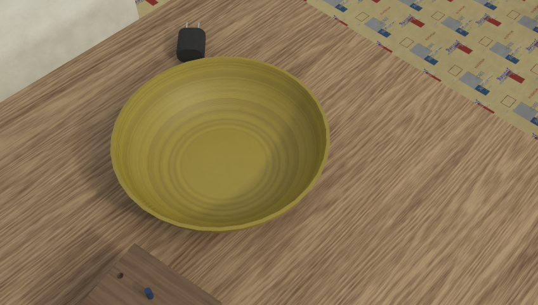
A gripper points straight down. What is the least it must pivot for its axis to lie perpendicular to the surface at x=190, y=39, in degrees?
0°
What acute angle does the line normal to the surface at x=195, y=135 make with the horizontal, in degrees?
85°
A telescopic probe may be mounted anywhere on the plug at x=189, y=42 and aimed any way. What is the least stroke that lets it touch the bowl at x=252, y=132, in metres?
0.05 meters
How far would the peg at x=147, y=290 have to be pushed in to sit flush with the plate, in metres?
0.01 meters
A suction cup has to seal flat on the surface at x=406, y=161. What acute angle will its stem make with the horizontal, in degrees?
90°
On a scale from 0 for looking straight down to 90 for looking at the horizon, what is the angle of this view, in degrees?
36°
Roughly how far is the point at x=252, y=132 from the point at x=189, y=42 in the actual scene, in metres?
0.12 meters
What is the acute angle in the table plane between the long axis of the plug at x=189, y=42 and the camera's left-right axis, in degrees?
89°
